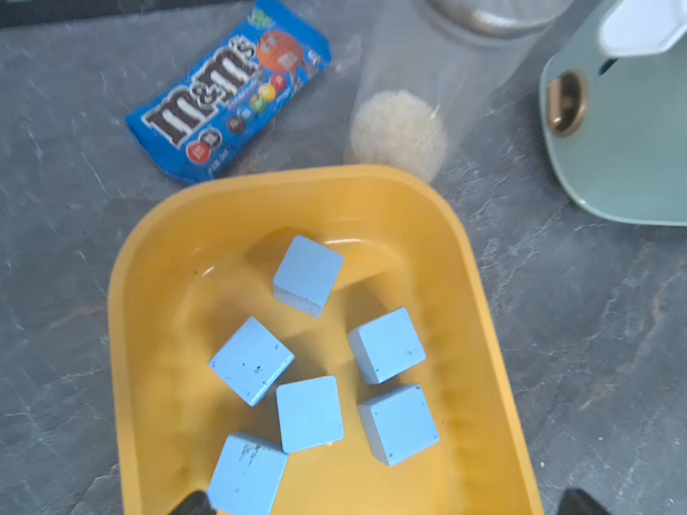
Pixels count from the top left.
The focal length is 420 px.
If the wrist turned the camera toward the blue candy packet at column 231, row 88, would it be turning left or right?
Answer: Left
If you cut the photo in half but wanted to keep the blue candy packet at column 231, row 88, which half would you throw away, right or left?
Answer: Right
